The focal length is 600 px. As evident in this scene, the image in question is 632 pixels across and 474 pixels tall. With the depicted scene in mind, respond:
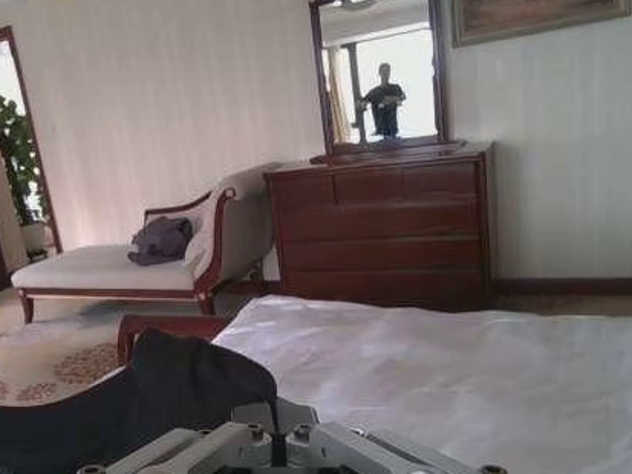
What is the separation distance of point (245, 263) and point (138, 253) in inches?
27.64

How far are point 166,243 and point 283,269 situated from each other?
778mm

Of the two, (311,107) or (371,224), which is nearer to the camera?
(371,224)

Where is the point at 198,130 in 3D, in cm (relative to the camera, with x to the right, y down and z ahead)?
(-78.9, -70.7, 398.3)

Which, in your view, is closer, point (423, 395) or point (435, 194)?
point (423, 395)

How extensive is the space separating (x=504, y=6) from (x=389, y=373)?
2516 millimetres

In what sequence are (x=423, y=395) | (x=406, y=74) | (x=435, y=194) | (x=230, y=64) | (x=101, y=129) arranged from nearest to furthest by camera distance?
(x=423, y=395) < (x=435, y=194) < (x=406, y=74) < (x=230, y=64) < (x=101, y=129)

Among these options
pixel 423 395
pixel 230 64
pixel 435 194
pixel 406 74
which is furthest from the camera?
pixel 230 64

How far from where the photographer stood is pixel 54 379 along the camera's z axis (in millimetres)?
2963

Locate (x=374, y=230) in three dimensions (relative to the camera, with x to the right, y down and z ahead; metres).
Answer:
(0.297, -0.032, 3.237)

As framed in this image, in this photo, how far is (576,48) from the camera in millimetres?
3182

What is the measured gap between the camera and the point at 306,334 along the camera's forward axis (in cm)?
158.8

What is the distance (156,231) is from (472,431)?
9.566 ft

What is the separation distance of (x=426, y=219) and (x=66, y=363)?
2087mm

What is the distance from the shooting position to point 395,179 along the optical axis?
3.14m

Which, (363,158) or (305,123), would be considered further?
(305,123)

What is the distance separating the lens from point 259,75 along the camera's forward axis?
147.64 inches

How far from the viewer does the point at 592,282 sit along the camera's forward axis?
3410mm

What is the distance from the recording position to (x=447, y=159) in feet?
9.96

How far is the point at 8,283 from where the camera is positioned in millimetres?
4999

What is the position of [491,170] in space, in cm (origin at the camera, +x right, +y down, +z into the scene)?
(89.3, -33.7, 324.8)

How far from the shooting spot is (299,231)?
132.97 inches

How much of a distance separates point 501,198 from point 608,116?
629mm
